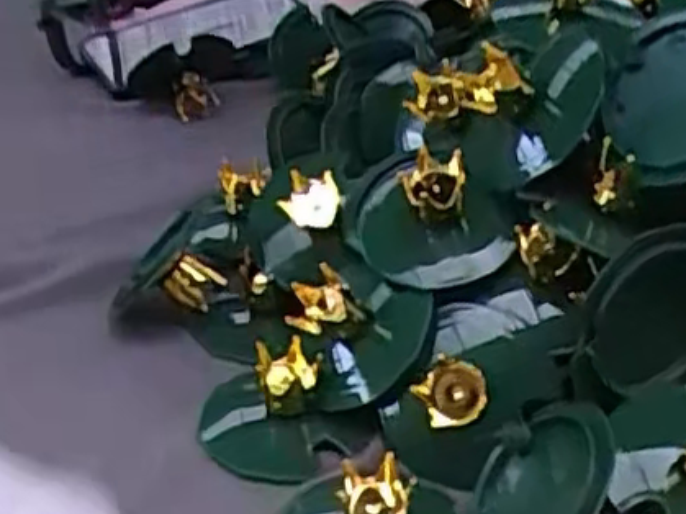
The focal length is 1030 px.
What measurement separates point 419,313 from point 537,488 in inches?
3.94

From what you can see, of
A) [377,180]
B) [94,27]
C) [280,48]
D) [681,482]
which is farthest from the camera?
[94,27]

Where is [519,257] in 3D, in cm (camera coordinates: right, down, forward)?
(7.5, 0.0, 43.6)

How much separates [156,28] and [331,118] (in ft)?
1.44

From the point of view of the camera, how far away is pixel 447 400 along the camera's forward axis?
1.373 ft

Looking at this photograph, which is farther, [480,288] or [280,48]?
[280,48]

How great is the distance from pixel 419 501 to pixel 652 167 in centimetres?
16.9

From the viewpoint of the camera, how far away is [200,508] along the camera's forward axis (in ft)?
1.39

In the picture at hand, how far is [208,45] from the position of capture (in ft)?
2.50

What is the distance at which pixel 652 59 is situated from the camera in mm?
432

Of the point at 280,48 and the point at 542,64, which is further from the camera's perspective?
the point at 280,48

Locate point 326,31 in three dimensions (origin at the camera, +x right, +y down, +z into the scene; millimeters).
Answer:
(-12, -162, 744)

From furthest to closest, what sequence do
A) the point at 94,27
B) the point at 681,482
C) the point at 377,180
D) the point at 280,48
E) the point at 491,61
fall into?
1. the point at 94,27
2. the point at 280,48
3. the point at 377,180
4. the point at 491,61
5. the point at 681,482

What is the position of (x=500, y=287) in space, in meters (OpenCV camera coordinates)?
(0.069, 0.013, 0.449)

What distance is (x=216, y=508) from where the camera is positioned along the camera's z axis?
1.384 feet

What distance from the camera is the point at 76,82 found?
85.7 cm

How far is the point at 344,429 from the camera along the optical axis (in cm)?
45.4

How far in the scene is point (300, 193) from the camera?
50.6cm

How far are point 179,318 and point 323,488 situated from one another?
0.502ft

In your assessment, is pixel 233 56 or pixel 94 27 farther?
pixel 94 27

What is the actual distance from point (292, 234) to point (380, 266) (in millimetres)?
102

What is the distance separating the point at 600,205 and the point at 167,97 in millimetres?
429

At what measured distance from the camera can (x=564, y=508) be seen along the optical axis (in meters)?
0.36
